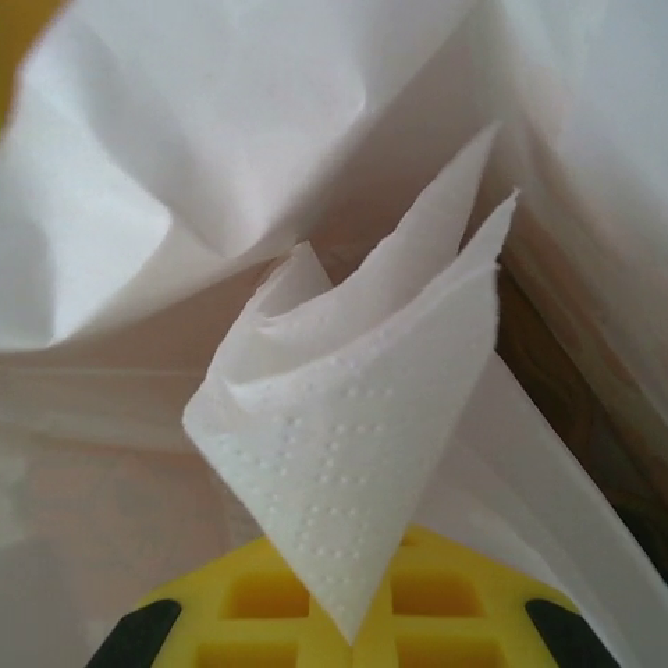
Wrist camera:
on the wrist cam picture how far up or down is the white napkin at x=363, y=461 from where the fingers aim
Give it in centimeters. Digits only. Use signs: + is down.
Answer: -3
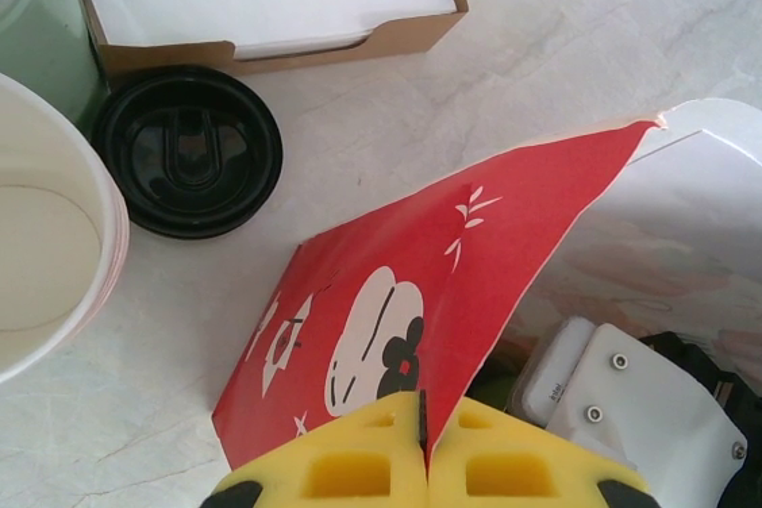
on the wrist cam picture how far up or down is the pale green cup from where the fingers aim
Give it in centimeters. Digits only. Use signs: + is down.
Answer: -6
